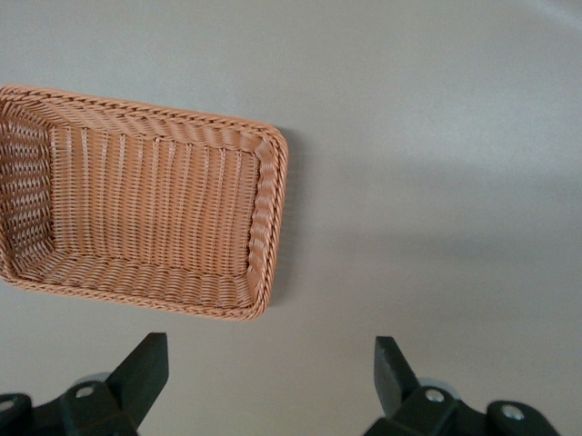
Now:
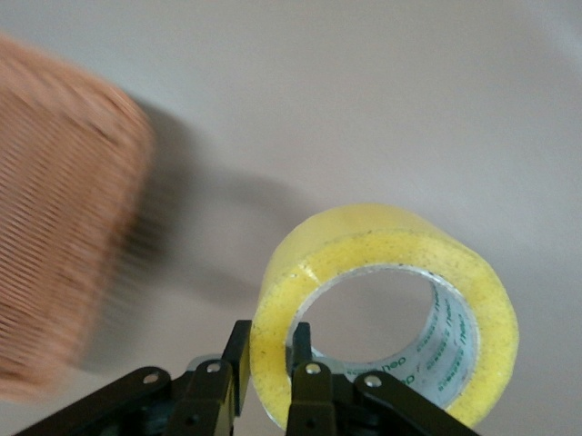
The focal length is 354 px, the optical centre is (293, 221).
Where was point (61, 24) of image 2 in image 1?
[205, 91]
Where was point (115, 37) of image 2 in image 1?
[239, 89]
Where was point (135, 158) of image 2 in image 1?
[284, 161]
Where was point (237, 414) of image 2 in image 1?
on the gripper
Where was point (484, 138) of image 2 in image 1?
[493, 86]
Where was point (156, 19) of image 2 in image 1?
[261, 70]
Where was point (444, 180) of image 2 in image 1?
[471, 122]
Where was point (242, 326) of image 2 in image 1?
on the gripper
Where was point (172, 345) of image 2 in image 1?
[316, 275]
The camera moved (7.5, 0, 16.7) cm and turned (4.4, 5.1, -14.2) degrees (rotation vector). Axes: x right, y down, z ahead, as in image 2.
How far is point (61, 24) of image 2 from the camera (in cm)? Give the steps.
In image 1: (205, 91)
Lens distortion: small
With the camera's turn undone = (205, 91) rotated by (-4.4, -5.1, 14.2) degrees = (205, 97)
Parallax in x = 205 − 61 = 144 px
Pixels from centre = 205 − 293 = -88 px
Depth = (focal length × move right − pixels from centre × move ahead) / parallax = (354 × 7.5 − (-88) × 16.7) / 144 = (2655 − (-1469.6)) / 144 = 4124.6 / 144 = 28.6 cm
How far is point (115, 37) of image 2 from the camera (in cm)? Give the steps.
In image 1: (239, 89)
Lens distortion: small
With the camera's turn undone = (239, 89) rotated by (-4.4, -5.1, 14.2) degrees = (239, 105)
Parallax in x = 239 − 115 = 124 px
Pixels from centre = 239 − 293 = -54 px
Depth = (focal length × move right − pixels from centre × move ahead) / parallax = (354 × 7.5 − (-54) × 16.7) / 124 = (2655 − (-901.8)) / 124 = 3556.8 / 124 = 28.7 cm
